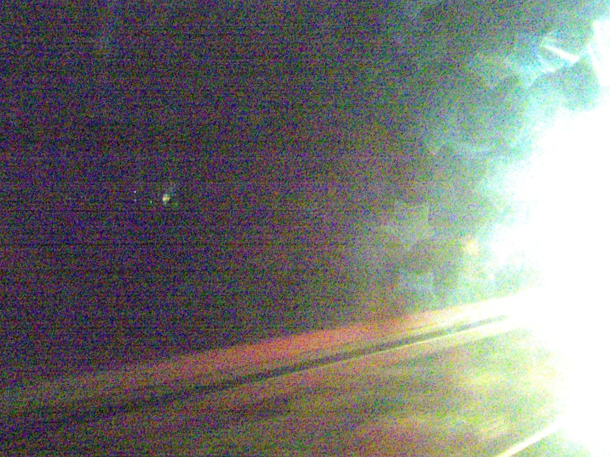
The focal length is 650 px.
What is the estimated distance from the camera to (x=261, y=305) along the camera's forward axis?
7768mm

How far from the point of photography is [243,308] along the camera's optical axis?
27.6 feet

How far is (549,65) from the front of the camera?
169 feet

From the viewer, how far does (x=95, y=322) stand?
588 inches

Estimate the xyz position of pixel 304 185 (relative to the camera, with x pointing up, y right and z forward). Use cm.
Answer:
(58, -3, 900)

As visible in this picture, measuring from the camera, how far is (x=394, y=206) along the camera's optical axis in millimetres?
9173

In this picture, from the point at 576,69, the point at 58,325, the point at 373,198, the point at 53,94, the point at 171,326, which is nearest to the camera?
the point at 373,198

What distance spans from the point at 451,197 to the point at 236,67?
4454 millimetres

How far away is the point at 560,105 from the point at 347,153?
48468mm

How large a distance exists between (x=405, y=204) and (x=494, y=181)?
359 cm

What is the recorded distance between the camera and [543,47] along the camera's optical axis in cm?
5296

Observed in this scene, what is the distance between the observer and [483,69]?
1968 inches

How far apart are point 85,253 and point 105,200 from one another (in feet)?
4.19

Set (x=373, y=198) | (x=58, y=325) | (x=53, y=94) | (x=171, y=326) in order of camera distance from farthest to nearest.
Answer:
1. (x=171, y=326)
2. (x=53, y=94)
3. (x=58, y=325)
4. (x=373, y=198)

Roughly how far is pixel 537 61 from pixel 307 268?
40.8 meters

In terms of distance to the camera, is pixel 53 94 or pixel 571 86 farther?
pixel 571 86

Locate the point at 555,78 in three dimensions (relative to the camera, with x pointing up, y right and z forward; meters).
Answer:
(10.92, 18.48, 51.91)

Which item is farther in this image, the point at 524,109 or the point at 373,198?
the point at 524,109

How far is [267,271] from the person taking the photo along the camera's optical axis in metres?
9.88

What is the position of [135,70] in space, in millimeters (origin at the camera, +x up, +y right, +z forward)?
(3487, -3874, 14320)

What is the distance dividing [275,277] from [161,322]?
21.6 meters

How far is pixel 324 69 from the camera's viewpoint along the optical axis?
48.6 feet
